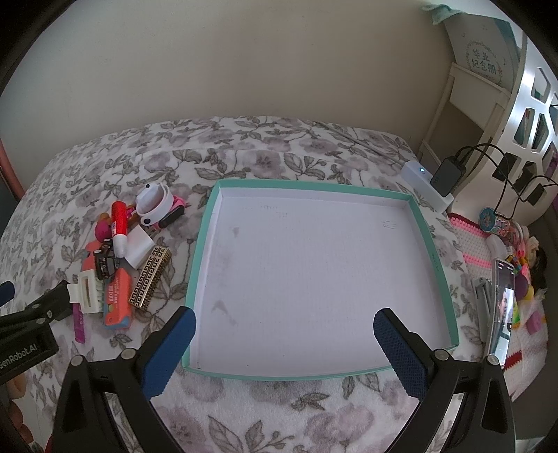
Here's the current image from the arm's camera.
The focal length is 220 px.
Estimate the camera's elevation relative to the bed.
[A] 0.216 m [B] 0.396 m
A

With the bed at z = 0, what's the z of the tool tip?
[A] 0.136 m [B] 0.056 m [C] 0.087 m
C

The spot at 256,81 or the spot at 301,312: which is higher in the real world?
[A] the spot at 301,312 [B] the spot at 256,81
B

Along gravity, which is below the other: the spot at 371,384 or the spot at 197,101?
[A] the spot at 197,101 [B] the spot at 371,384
B

